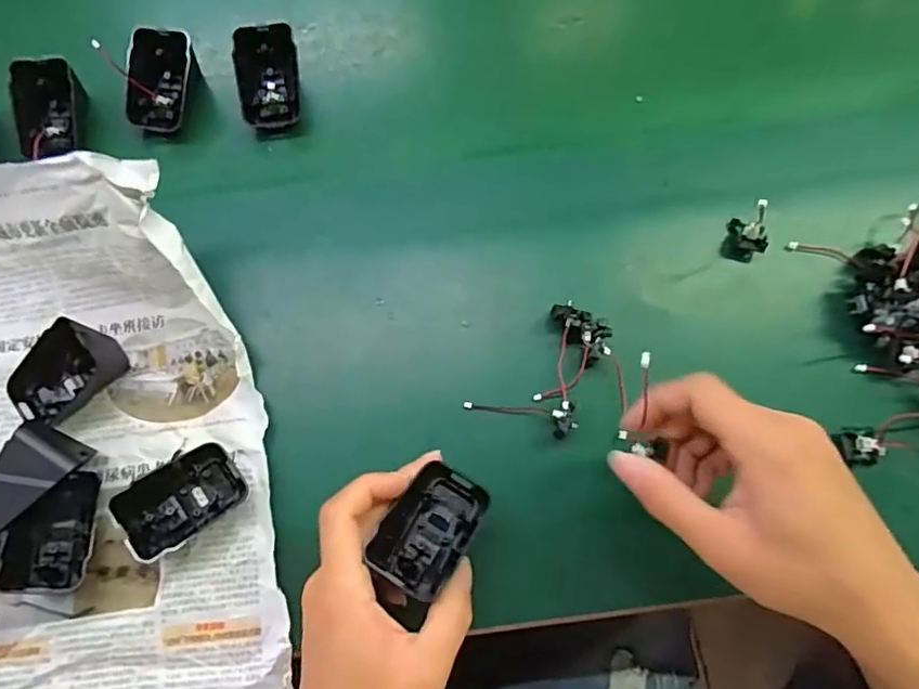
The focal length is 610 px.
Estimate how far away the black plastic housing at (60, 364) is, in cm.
37.5
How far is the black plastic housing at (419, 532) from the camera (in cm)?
32.6
